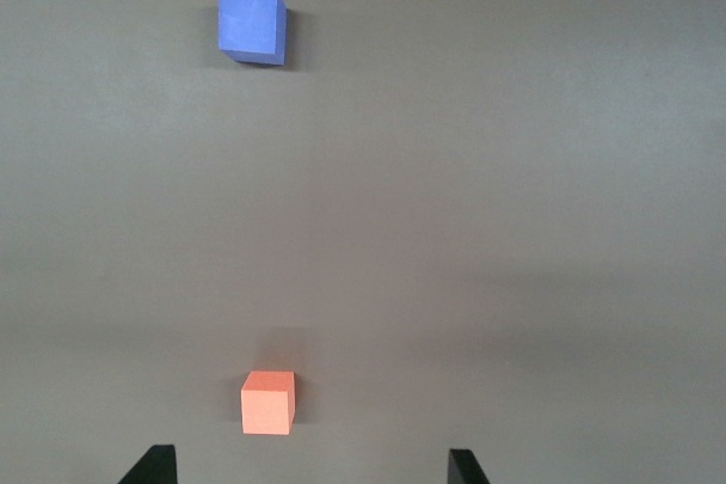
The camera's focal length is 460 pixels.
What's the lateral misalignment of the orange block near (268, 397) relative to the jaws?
8.5 centimeters left
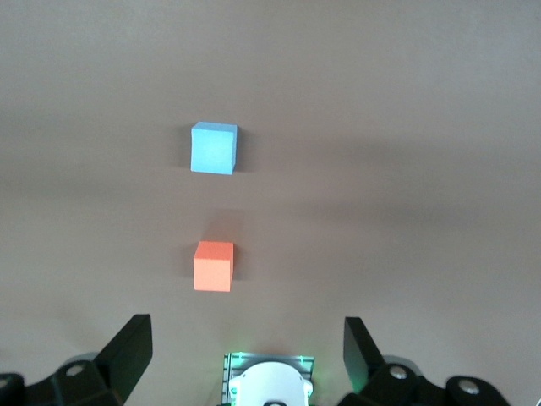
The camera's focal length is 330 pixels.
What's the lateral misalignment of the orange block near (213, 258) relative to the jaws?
8.3 centimeters left
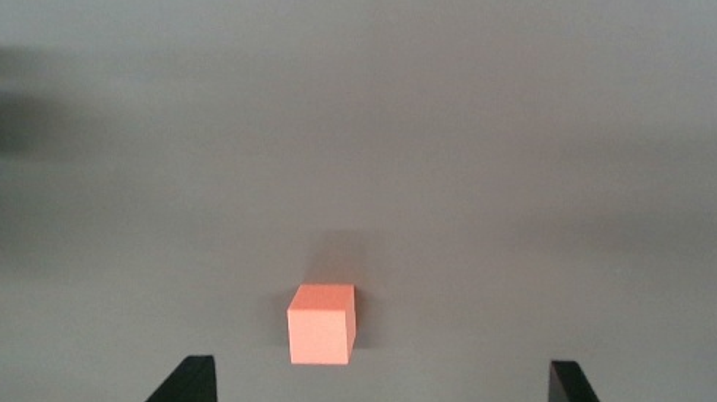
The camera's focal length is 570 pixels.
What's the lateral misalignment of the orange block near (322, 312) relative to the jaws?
9.0 centimeters left
